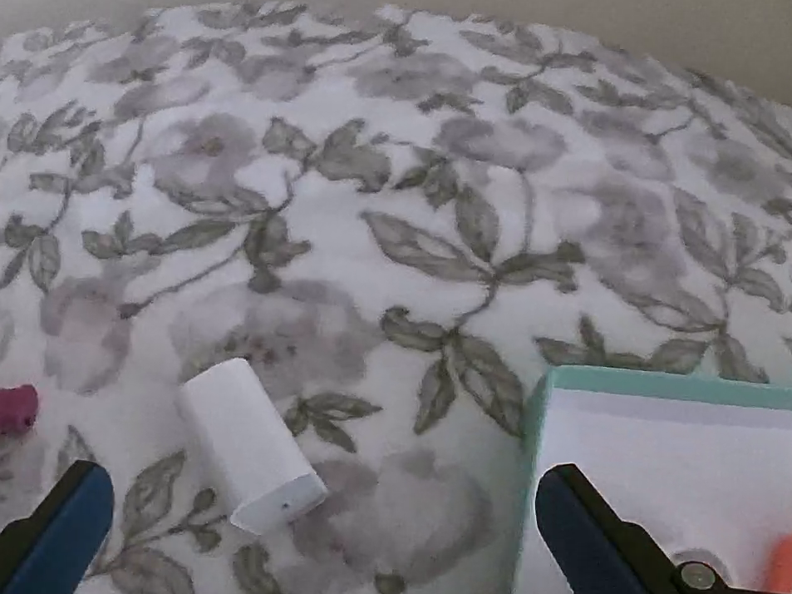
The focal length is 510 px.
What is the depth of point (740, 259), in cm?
19.1
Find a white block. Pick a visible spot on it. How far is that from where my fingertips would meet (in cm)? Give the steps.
Where the fingertips would meet: pixel (324, 458), depth ≈ 12.9 cm
White block: pixel (251, 456), depth ≈ 13.2 cm
Ahead = object depth - fingertip depth = 13.2 - 12.9 = 0.3 cm
Right of the fingertips ≈ -1.9 cm
Down from the fingertips ≈ 0.0 cm
Total distance = √(ahead² + right² + down²) = √(0.3² + (-1.9)² + 0.0²) = 1.9 cm
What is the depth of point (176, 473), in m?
0.171
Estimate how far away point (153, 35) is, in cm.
35.1
